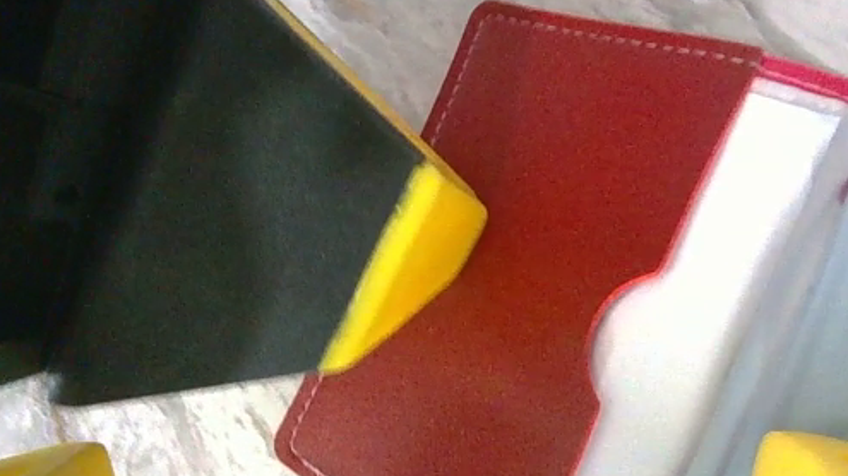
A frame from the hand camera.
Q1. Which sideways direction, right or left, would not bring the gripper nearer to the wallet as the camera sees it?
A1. left

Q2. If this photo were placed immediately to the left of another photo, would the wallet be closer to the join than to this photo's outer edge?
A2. yes

